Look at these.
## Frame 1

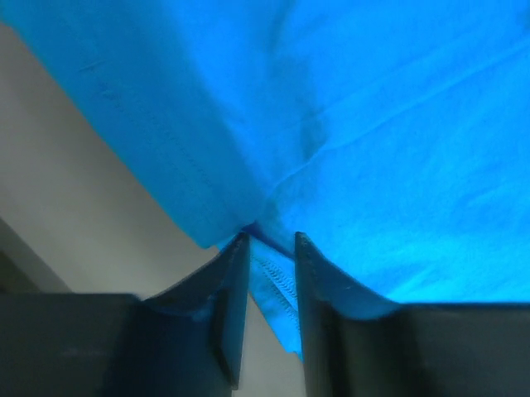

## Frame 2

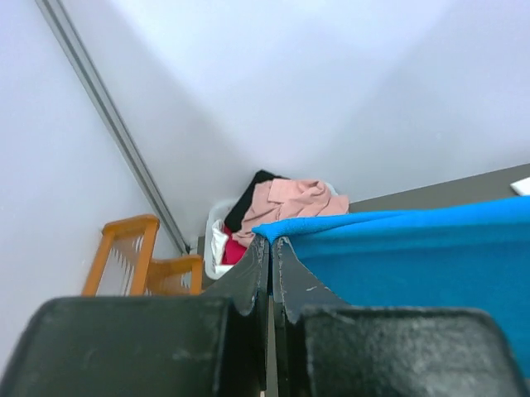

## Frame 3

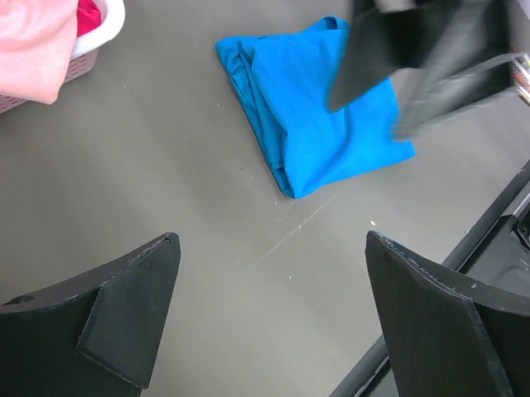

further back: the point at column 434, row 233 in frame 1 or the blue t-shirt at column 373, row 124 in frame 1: point at column 434, row 233 in frame 1
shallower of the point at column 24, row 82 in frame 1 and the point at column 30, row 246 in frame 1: point at column 24, row 82 in frame 1
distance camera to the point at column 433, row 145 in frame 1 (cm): 14.5
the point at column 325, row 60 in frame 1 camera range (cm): 12.6
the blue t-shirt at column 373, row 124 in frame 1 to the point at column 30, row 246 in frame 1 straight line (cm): 19.1
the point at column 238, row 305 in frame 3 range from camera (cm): 37.7
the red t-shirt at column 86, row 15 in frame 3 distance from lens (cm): 28.1
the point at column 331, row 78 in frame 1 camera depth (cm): 12.9
